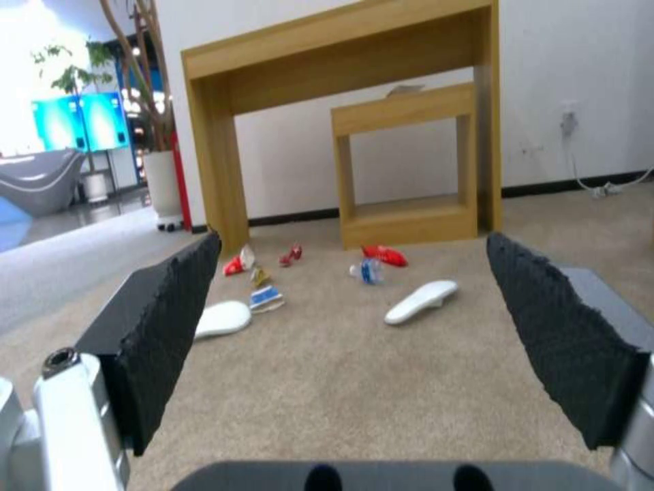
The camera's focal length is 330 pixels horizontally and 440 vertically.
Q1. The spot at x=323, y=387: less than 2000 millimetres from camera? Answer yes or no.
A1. Yes.

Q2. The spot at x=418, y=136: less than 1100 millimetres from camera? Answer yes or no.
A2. No.

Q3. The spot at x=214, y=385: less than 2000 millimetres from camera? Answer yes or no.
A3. Yes.

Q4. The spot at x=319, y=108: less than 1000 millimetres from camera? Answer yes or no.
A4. No.

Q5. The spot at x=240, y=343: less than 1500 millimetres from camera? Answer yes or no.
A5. Yes.

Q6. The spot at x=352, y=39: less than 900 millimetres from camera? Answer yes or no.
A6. No.

